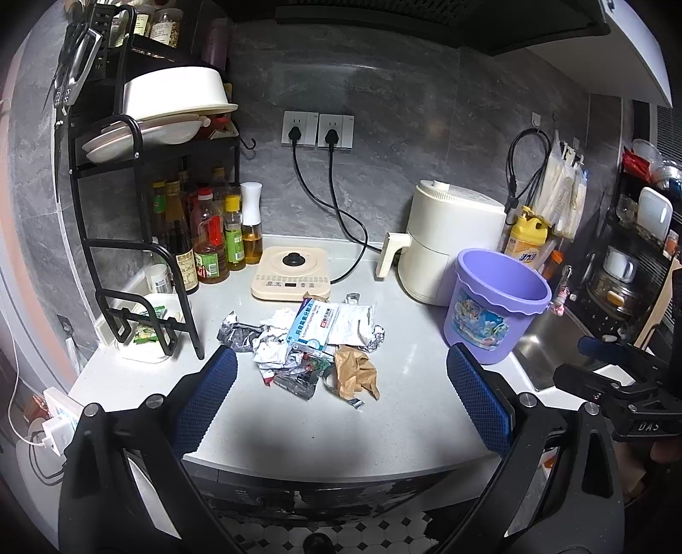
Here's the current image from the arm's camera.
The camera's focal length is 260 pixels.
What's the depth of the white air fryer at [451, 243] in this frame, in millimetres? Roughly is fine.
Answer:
493 mm
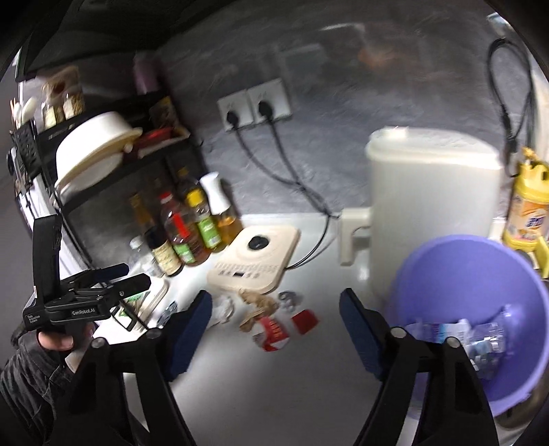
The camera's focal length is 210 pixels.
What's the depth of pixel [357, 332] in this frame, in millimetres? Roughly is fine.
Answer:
86 mm
